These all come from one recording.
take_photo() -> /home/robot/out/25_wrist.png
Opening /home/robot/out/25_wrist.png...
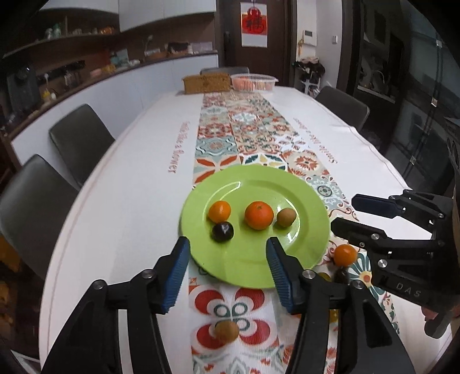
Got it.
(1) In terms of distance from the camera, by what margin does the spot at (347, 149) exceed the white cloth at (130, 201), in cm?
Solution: around 11.5 cm
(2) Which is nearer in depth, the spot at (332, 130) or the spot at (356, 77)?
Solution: the spot at (332, 130)
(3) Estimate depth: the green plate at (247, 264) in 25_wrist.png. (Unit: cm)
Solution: around 20.2 cm
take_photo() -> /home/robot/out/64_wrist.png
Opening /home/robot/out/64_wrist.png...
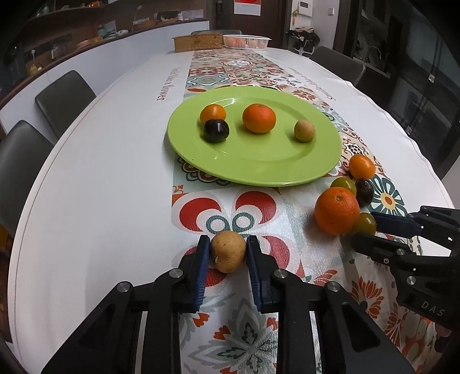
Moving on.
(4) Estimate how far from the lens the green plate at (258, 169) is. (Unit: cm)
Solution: around 15.4 cm
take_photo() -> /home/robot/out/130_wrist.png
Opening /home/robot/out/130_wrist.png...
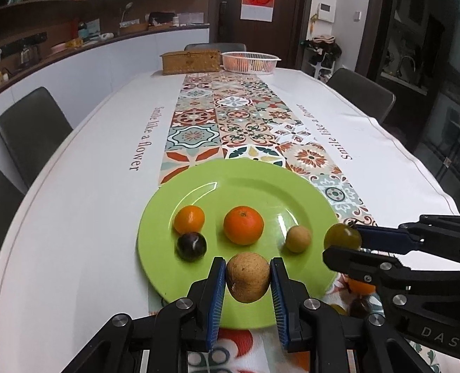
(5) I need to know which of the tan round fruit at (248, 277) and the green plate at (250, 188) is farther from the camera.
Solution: the green plate
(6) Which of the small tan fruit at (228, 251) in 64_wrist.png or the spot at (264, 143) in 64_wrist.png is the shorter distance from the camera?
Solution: the small tan fruit at (228, 251) in 64_wrist.png
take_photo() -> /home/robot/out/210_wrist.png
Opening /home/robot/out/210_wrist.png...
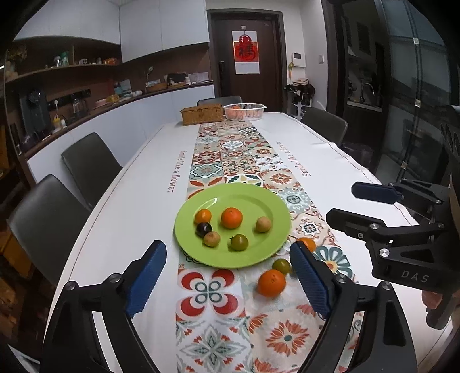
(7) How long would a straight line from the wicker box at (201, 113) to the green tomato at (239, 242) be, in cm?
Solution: around 90.9 cm
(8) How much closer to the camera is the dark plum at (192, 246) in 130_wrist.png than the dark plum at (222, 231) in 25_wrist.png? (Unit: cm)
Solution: 3.2 cm
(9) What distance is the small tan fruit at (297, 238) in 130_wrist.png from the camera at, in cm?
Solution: around 19.6 cm
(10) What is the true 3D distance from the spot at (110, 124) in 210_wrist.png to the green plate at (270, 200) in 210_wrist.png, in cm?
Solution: around 141.4 cm
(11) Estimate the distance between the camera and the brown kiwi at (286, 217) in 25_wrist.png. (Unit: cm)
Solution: around 23.4 cm
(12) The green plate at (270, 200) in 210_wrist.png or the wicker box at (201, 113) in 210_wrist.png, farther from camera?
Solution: the wicker box
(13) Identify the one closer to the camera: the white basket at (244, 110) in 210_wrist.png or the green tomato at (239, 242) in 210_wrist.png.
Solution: the green tomato
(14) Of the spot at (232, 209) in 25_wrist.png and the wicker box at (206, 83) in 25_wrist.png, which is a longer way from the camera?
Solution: the wicker box at (206, 83) in 25_wrist.png
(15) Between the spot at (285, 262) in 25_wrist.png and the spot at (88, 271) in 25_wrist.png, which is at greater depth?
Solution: the spot at (88, 271) in 25_wrist.png
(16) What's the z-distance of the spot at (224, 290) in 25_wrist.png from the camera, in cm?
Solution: around 19.2 cm
